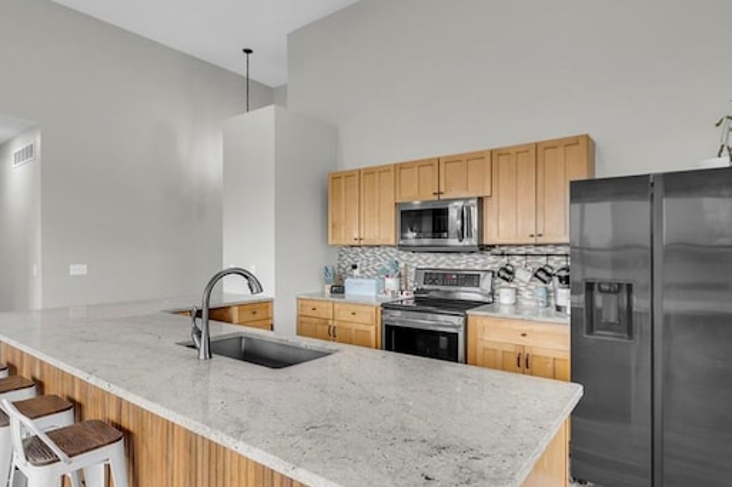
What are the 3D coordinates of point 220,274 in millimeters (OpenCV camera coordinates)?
(-656, 142, 1980)

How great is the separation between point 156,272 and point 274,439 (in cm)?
515

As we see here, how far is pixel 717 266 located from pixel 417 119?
2.77m

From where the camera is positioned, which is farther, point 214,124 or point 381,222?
point 214,124

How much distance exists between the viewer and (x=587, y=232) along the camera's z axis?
2621 millimetres

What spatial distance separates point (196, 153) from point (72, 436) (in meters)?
5.00

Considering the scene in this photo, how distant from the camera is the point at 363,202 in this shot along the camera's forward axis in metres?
4.23

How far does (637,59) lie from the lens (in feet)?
10.4

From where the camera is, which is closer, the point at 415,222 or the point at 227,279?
the point at 415,222

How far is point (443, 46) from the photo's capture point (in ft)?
13.6

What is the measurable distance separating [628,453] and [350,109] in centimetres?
387

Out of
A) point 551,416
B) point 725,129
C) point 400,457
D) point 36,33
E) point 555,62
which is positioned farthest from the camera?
point 36,33

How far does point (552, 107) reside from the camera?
11.6 feet

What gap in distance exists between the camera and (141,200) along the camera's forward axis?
548 centimetres

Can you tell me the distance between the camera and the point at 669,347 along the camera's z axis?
2.35 metres

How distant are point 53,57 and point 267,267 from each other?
10.8 feet

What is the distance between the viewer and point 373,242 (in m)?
4.13

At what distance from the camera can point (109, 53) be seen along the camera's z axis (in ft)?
16.9

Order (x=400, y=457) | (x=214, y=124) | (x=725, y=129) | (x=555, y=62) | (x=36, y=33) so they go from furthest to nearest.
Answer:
(x=214, y=124), (x=36, y=33), (x=555, y=62), (x=725, y=129), (x=400, y=457)

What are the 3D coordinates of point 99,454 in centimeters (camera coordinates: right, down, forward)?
(-98, 77, 160)

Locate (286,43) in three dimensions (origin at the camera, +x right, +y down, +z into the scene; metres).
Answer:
(-1.00, -2.50, 5.56)

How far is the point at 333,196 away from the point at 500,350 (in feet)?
7.46

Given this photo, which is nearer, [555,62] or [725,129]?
[725,129]
